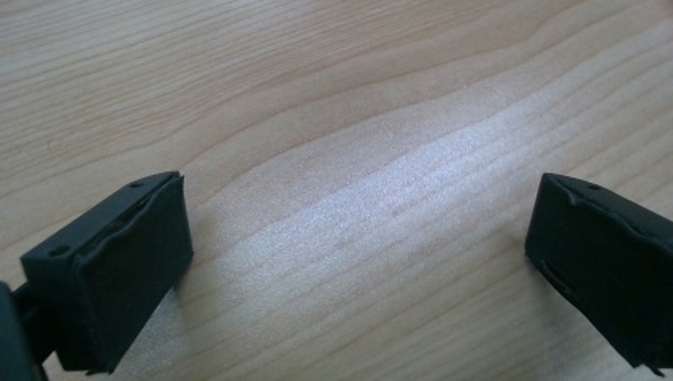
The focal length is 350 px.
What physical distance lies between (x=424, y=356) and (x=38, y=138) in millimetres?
134

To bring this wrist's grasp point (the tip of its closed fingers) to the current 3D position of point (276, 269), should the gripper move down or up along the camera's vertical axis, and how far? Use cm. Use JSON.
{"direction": "down", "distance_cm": 2.0}

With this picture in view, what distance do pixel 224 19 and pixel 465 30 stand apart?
9.2 cm

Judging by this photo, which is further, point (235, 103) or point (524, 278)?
point (235, 103)

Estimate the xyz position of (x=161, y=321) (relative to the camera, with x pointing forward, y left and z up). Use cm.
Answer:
(9.0, 4.6, -3.4)

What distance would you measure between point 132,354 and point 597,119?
0.16 meters

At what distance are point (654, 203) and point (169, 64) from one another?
16.5 cm

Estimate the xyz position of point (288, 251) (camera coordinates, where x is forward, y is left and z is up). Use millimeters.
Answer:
(97, 14, -17)

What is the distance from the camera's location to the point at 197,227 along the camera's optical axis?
9.9 cm

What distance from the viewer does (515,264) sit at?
9.7cm

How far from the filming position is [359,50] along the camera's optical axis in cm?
12.5

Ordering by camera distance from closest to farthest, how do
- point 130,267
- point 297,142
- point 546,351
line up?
point 130,267, point 546,351, point 297,142

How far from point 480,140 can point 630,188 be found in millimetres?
48

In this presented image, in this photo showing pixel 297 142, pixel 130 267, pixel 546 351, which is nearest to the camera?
pixel 130 267

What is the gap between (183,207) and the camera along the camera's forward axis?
82mm

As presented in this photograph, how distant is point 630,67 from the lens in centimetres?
12.4

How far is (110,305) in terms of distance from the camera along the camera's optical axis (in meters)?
0.06

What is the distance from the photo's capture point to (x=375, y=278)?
0.310ft

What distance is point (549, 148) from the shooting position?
11.1 centimetres

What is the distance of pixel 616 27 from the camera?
0.13 meters

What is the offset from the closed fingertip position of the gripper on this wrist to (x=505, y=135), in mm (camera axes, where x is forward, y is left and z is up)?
(1, -45, 20)

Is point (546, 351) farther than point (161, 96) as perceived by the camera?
No

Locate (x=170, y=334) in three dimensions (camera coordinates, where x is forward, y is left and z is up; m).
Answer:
(0.089, 0.043, -0.037)

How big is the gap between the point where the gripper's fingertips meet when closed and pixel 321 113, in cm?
3.2

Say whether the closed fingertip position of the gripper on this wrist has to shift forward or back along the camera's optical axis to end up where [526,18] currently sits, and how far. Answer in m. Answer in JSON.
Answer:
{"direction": "forward", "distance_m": 0.022}

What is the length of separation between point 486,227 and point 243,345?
7.5 centimetres
